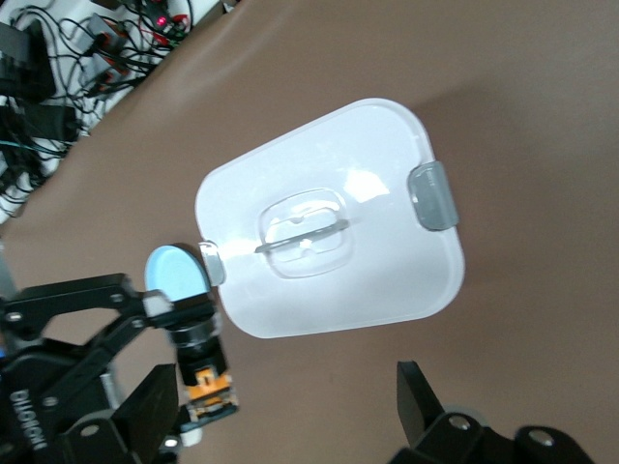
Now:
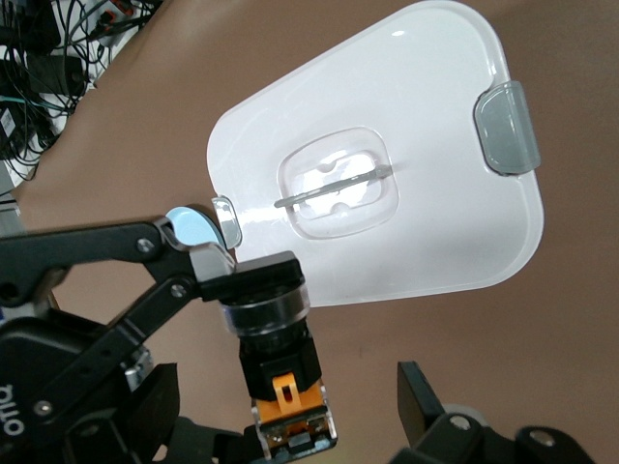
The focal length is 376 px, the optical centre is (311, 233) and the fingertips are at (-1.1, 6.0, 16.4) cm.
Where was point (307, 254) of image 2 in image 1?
[281, 291]
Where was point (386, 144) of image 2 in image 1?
[344, 203]
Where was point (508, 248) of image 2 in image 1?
[436, 287]
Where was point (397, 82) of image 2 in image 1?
[350, 157]
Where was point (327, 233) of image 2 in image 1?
[298, 273]
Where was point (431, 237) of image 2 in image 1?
[379, 277]
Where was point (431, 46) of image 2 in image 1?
[375, 132]
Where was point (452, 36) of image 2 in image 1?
[389, 126]
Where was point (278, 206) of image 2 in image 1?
[258, 251]
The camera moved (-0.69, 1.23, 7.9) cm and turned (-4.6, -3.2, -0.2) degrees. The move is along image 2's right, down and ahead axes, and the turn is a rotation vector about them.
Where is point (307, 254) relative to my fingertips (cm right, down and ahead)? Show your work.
In image 1: (281, 291)
Lens distortion: small
Corrected for the turn = (281, 291) rotated by (4.6, 3.2, 0.2) degrees = (302, 260)
Disparity in y = 260 − 254 = 6 px, too small to triangulate
Estimated depth ≈ 40.1 cm
Right of the camera = (x − centre x) × depth / focal length = (307 − 311) × 40.1 / 376 = -0.4 cm
Down from the camera = (y − centre y) × depth / focal length = (254 − 233) × 40.1 / 376 = 2.2 cm
From the fingertips = (right, down, depth) − fingertips = (-0.4, 2.2, 40.1) − (-1.1, 6.0, 16.4) = (0.7, -3.8, 23.7) cm
Is that point where the fingertips would close? no
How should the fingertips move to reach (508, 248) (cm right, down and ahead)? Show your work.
In image 1: (436, 287)
Lens distortion: small
Corrected for the turn = (436, 287) rotated by (4.6, 3.2, 0.2) degrees = (458, 258)
Disparity in x = 458 − 508 = -50 px
Pixels from centre = 458 − 311 = 147 px
Depth = (focal length × move right − pixels from centre × move ahead) / disparity = (376 × (-0.69) − 147 × 7.9) / (-50) = (-259.44 − 1161.3) / (-50) = -1420.74 / (-50) = 28.4 cm
Right of the camera = (x − centre x) × depth / focal length = (508 − 311) × 28.4 / 376 = 14.9 cm
Down from the camera = (y − centre y) × depth / focal length = (248 − 233) × 28.4 / 376 = 1.1 cm
From the fingertips = (right, down, depth) − fingertips = (14.9, 1.1, 28.4) − (-1.1, 6.0, 16.4) = (16.0, -4.9, 12.0) cm
Is that point where the fingertips would close? no
